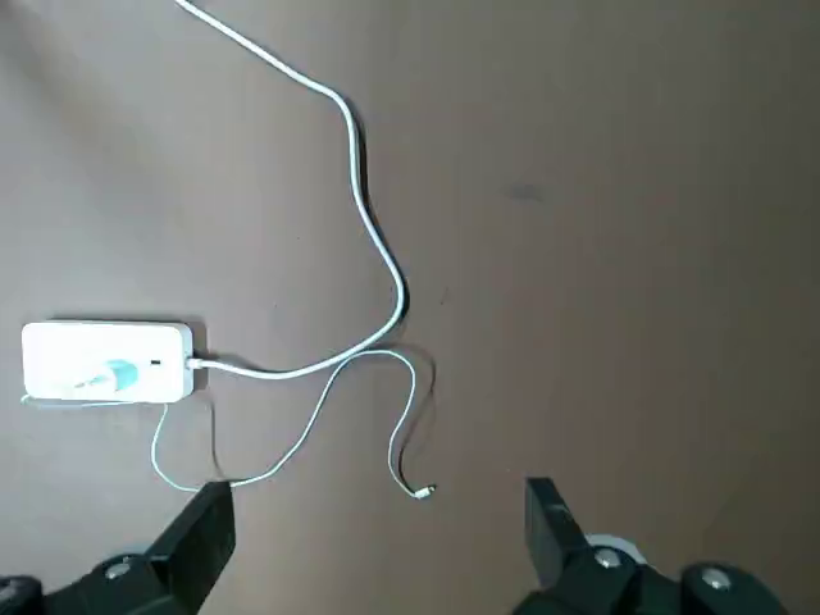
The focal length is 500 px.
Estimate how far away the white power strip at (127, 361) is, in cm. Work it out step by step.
Physical size ~ 18.7 cm
Edges: (24, 359), (188, 363)
Size in the image = sqrt((188 - 24)**2 + (363 - 359)**2) = 164 px
Distance = focal length * physical size / size in the image = 500 * 18.7 / 164 = 57.0 cm
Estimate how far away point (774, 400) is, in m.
0.583
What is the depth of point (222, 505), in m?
0.133
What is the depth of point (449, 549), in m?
0.606
